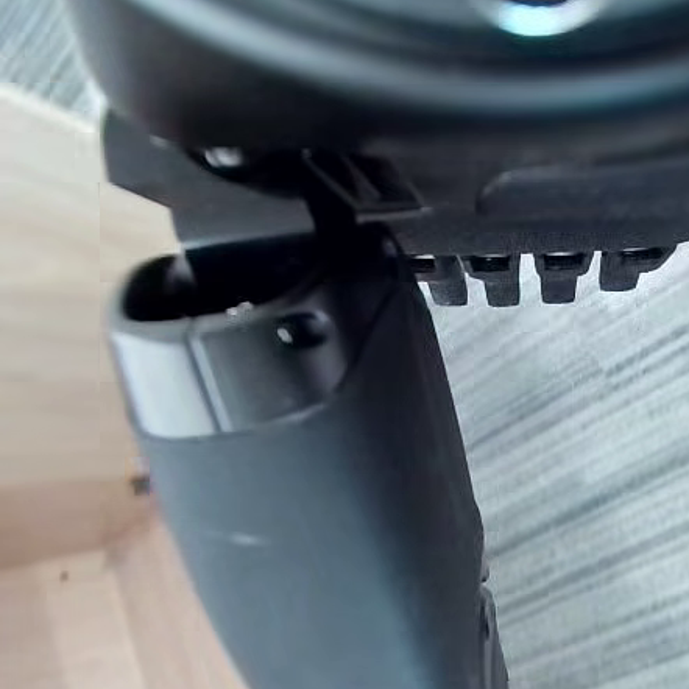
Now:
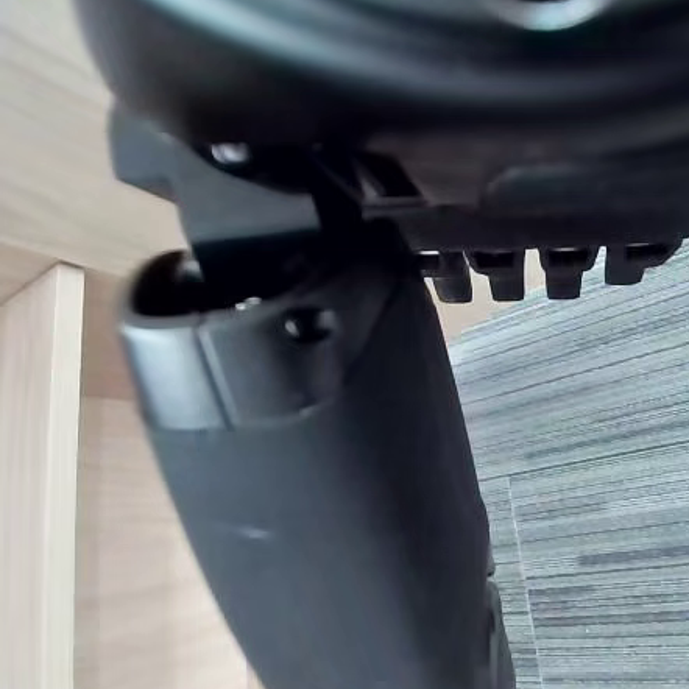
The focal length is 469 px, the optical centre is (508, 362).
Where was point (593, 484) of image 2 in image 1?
hidden
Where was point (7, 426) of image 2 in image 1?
out of view
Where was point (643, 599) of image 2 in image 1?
hidden
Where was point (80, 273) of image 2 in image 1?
out of view
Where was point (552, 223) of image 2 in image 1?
on the gripper
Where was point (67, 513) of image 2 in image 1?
out of view
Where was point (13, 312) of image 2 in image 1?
out of view
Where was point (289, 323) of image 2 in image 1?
on the gripper
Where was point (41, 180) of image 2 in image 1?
out of view
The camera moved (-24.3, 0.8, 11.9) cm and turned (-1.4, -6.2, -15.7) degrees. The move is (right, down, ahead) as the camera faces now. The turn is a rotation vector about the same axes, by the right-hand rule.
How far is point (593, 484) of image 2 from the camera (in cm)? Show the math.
Match in image 1: hidden, so can't triangulate
Depth by eye ≈ 59.4 cm
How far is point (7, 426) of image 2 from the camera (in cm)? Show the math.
Match in image 1: out of view, so can't triangulate
Depth by eye ≈ 31.2 cm
